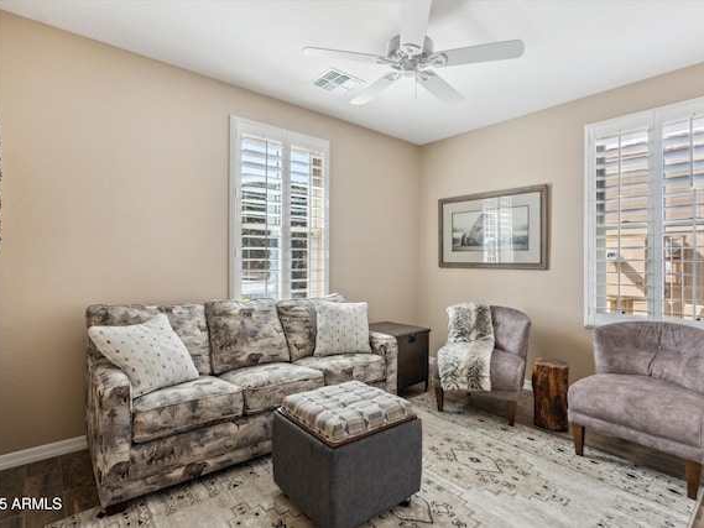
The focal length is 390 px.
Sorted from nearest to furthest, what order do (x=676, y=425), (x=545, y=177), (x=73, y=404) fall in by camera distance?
(x=676, y=425) → (x=73, y=404) → (x=545, y=177)

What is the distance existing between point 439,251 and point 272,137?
96.3 inches

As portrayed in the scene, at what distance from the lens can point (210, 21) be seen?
2.63m

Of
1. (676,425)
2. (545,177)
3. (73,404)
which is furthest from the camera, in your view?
(545,177)

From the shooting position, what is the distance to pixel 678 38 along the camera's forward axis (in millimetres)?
2649

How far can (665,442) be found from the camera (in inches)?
87.9

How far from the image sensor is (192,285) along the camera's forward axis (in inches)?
131

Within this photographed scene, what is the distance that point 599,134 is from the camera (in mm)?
3527

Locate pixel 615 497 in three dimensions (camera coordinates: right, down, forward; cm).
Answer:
(149, 132, 215)

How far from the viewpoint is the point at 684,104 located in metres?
3.03

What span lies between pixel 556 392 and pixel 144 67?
4107 mm

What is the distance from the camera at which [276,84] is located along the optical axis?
352cm

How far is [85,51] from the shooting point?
2.87 m

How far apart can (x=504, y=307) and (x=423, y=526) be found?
245cm

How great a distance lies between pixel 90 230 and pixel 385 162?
10.4 ft

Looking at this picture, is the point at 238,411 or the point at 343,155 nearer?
the point at 238,411

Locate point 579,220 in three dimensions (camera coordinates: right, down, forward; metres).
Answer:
(2.19, -0.42, 3.67)

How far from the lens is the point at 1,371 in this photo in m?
2.58

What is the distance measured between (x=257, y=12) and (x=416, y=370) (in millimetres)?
3271

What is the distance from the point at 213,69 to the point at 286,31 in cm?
90

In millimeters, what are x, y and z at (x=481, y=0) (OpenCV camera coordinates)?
(784, -1585, 2319)

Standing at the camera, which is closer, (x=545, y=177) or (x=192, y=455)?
(x=192, y=455)

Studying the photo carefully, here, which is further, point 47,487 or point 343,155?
point 343,155
